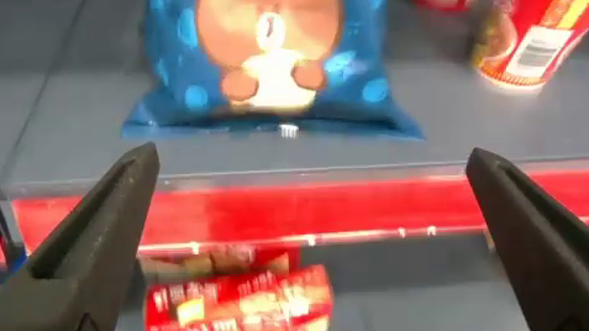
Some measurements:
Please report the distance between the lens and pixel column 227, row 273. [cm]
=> 61.8 cm
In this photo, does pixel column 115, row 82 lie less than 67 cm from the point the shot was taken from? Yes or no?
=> Yes
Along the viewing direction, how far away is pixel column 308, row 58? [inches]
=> 9.8 in
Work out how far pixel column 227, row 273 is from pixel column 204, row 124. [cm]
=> 39.2 cm
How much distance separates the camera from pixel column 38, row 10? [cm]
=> 38.4 cm
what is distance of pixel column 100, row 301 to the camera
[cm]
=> 8.1 cm
